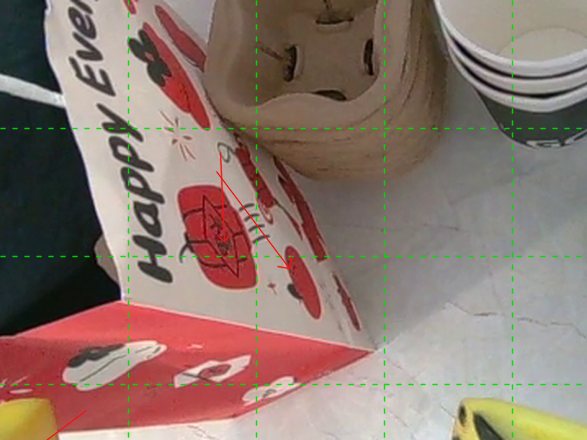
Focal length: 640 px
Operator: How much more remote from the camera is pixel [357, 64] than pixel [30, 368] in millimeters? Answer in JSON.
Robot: {"estimate_mm": 141}
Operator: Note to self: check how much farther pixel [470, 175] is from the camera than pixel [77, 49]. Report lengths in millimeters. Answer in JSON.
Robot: {"estimate_mm": 188}
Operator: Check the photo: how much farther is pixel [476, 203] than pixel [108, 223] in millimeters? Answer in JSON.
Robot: {"estimate_mm": 226}
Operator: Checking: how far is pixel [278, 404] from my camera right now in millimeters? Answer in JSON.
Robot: {"estimate_mm": 424}
